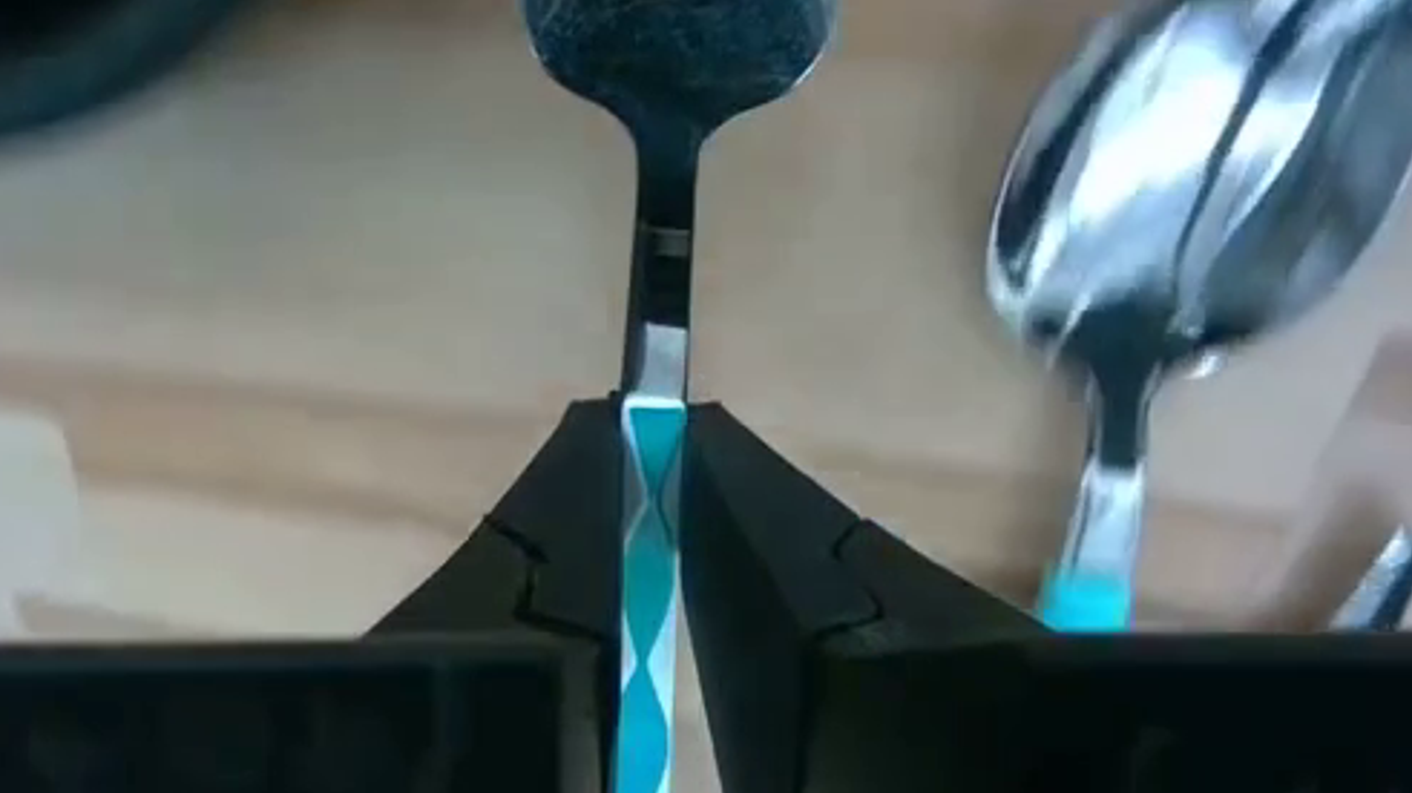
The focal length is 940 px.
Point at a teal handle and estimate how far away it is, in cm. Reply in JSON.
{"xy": [1085, 604], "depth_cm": 12.9}
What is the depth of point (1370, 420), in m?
0.12
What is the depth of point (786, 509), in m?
0.08
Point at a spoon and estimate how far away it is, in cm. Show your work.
Pixel: (1226, 127)
Endpoints: (1020, 141), (1294, 315)
Span in pixels = √((1294 - 1020)² + (315 - 141)²) = 325 px
Real span ≈ 3.5 cm
Distance from the camera = focal length · real span / span in pixels = 940 · 3.5 / 325 = 10.1 cm
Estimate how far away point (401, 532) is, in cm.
15.4
